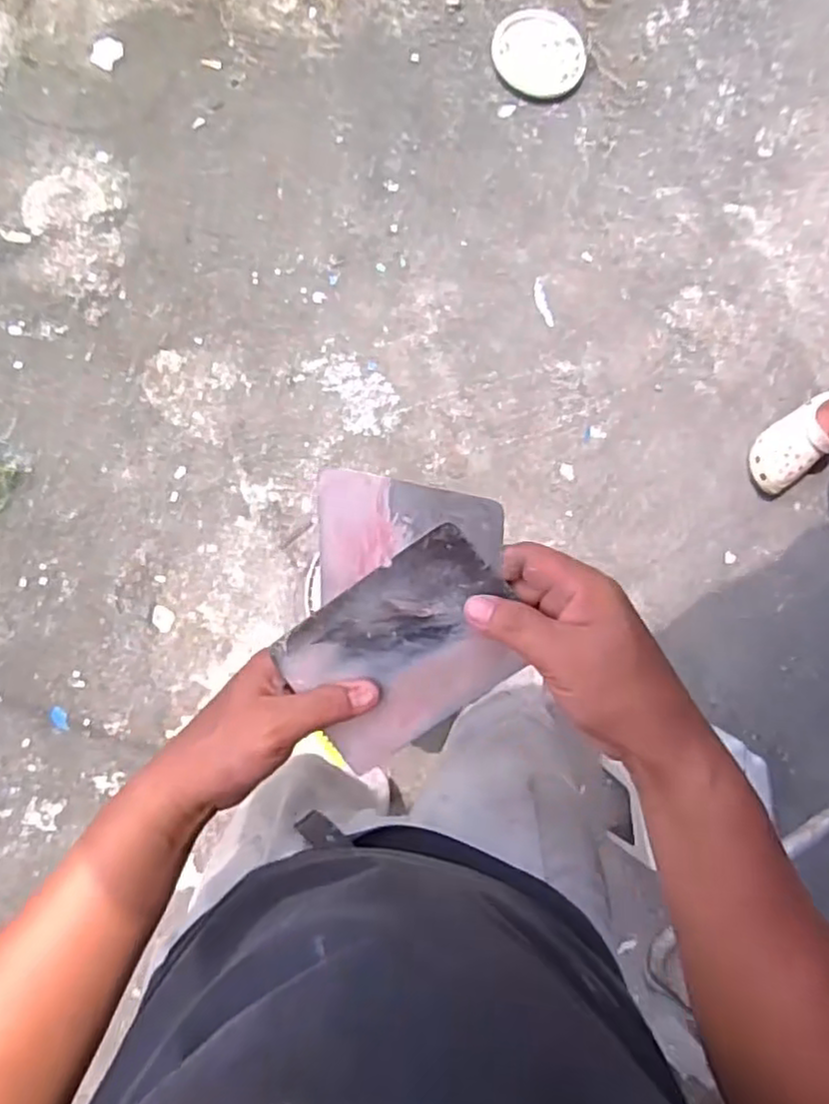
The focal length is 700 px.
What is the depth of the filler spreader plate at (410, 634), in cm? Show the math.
Edges: (286, 687), (477, 553)
Physical size ≈ 13.2 cm
Apparent size = √((477 − 286)² + (687 − 553)²) = 233 px
Distance = focal length × physical size / apparent size = 700 × 13.2 / 233 = 39.7 cm
